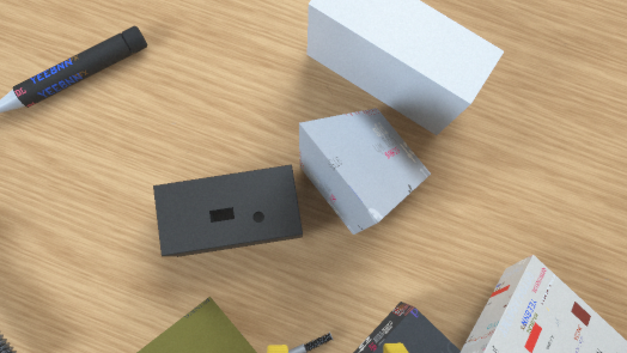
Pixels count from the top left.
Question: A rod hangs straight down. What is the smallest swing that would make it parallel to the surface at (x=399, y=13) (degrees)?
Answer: 90°

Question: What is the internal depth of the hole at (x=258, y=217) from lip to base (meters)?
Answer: 0.003 meters

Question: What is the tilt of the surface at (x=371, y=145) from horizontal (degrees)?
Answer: 57°

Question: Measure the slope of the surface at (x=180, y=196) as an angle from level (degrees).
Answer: 0°

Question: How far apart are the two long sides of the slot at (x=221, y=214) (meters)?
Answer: 0.006 meters

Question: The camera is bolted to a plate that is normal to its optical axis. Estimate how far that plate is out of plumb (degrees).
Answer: 80°

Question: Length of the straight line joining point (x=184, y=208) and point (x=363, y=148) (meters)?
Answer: 0.086 meters

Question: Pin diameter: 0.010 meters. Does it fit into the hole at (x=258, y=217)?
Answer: Nope

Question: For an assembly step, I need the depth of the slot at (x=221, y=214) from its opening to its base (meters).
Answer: 0.008 meters

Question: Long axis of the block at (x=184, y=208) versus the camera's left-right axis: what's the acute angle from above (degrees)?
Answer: 9°

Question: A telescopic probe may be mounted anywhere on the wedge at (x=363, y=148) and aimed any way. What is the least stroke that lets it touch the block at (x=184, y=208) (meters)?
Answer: 0.006 meters

